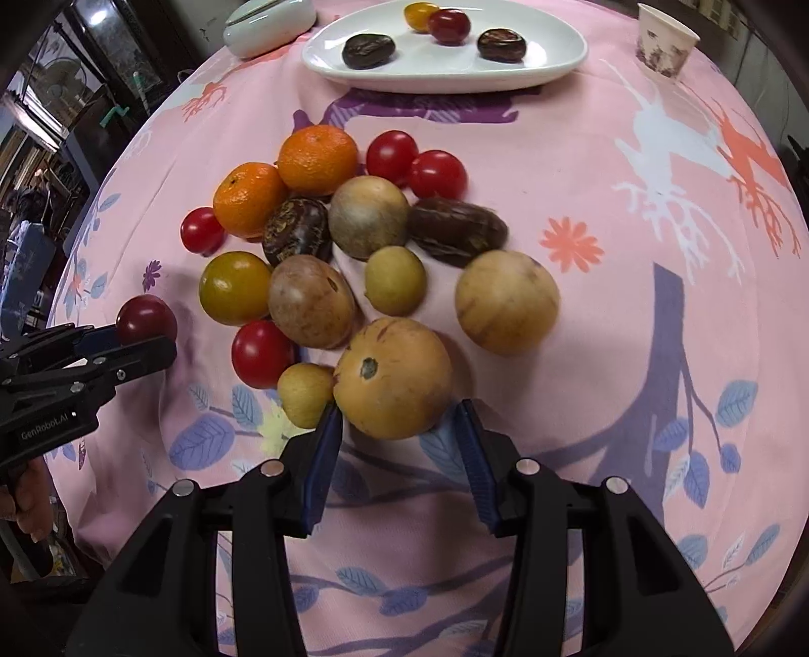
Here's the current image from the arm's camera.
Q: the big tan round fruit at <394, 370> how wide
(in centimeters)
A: Roughly 4.2 centimetres.
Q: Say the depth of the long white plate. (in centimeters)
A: Roughly 18.7 centimetres.
